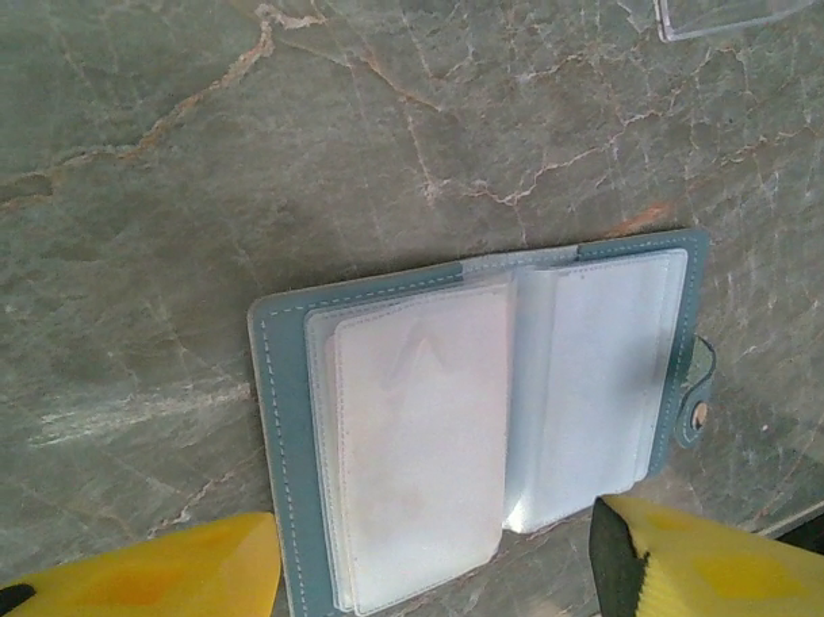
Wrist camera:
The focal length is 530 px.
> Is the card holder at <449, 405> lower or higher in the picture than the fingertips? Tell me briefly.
The card holder at <449, 405> is higher in the picture.
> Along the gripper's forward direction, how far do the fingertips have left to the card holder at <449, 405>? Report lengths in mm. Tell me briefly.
About 55 millimetres, forward only.
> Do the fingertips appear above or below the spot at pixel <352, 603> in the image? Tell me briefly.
The fingertips appear above the spot at pixel <352, 603> in the image.
